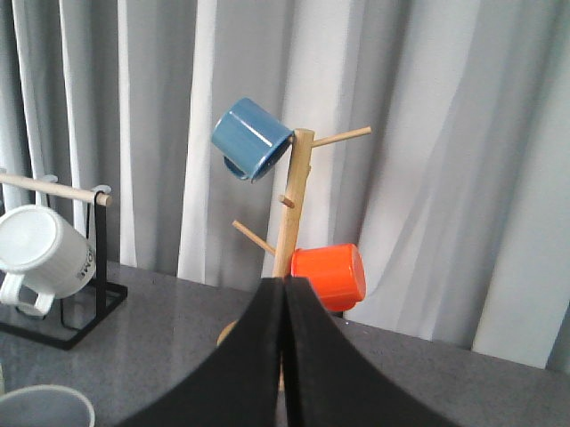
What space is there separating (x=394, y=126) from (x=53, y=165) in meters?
0.546

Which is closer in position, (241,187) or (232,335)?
(232,335)

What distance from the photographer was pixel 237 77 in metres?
0.583

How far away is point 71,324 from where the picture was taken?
0.553 metres

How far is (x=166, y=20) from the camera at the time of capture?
0.609 metres

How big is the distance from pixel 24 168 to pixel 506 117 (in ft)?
2.298

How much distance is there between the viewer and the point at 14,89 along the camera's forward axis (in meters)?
0.662

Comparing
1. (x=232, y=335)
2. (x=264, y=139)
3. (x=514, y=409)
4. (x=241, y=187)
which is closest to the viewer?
(x=232, y=335)

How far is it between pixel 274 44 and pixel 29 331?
1.519 ft

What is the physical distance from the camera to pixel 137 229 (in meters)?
0.695

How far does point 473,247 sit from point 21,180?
581 mm

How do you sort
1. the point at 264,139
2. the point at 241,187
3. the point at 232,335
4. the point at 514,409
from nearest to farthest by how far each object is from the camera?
the point at 232,335 < the point at 264,139 < the point at 514,409 < the point at 241,187

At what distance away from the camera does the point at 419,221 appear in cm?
56.5

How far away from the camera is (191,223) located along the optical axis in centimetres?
66.2

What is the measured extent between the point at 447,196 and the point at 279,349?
1.693 feet

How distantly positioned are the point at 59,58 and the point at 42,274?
0.356 metres

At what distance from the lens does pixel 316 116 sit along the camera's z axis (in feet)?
1.834

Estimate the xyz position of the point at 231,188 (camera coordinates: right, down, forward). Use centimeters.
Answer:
(-7.5, -2.2, 64.9)

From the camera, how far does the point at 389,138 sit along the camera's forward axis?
0.555 metres

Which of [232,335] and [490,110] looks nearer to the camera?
[232,335]

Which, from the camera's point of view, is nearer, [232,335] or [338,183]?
[232,335]

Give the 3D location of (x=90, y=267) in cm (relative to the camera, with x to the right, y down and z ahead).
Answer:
(-23.2, 7.8, 53.5)

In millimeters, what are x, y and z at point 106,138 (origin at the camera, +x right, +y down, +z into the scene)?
(-275, -102, 691)
